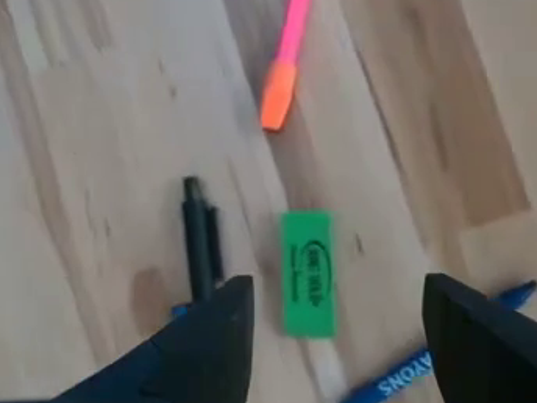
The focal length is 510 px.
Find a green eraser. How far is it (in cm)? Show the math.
Pixel: (308, 271)
Endpoints: (306, 209), (310, 337)
Apparent size = √((310 - 306)² + (337 - 209)²) = 128 px
Real size ≈ 4.9 cm
Distance from the camera = focal length · real size / apparent size = 510 · 4.9 / 128 = 19.5 cm
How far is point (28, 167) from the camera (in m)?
0.209
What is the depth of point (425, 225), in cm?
19.4
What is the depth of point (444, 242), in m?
0.193
